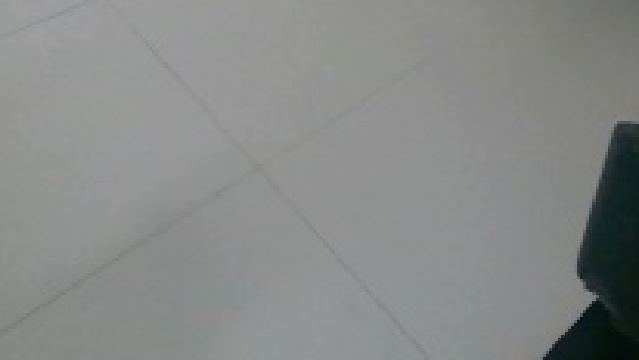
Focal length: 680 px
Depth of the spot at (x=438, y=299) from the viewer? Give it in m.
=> 0.234m from the camera.
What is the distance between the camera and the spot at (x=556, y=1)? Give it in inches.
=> I'd say 13.6in.
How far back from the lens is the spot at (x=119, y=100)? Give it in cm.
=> The camera is 23.0cm from the spot at (x=119, y=100).
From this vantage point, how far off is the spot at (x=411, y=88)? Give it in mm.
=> 281mm, roughly.
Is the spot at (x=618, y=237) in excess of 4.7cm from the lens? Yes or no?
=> yes
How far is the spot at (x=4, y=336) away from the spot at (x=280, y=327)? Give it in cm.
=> Just about 8.2cm.
